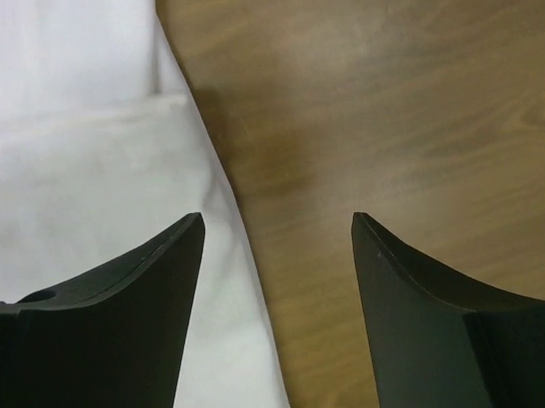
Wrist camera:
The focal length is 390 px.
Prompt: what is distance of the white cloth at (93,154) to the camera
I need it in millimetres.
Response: 197

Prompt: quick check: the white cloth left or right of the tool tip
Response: left

